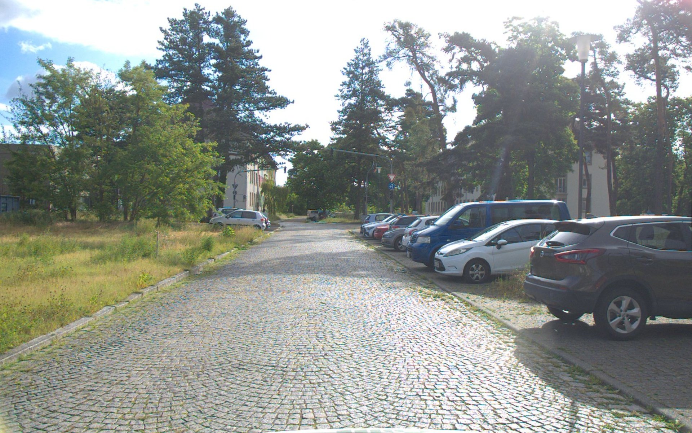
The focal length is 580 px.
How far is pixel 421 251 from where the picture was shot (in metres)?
16.6

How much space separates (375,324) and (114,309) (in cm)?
423

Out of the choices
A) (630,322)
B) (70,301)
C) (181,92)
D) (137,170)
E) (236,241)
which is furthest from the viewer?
(181,92)

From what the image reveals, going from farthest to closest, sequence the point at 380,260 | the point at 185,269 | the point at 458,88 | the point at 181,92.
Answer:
the point at 181,92, the point at 458,88, the point at 380,260, the point at 185,269

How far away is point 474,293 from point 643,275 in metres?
4.75

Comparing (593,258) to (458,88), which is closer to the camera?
(593,258)

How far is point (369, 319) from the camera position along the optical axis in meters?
8.41

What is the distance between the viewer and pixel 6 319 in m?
7.03

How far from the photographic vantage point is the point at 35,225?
33.2m

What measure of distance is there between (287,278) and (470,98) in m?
29.1

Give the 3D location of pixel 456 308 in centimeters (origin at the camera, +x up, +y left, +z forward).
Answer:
(-161, -187, 1035)

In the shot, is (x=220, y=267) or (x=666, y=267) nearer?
(x=666, y=267)

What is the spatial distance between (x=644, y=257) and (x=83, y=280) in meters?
10.2

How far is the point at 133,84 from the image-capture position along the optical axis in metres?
36.6

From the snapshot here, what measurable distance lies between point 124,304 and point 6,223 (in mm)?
26410

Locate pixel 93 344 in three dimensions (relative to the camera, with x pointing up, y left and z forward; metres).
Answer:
(-1.49, 3.07, 6.93)

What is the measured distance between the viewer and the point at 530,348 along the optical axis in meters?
7.32

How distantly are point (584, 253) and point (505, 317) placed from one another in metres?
1.96

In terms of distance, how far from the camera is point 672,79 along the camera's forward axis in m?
62.0

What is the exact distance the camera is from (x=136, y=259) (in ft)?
48.9

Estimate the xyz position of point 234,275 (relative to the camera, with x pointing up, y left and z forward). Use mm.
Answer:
(-1491, 2944, 14619)

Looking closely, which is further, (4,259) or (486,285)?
(4,259)

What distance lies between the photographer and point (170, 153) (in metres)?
35.6
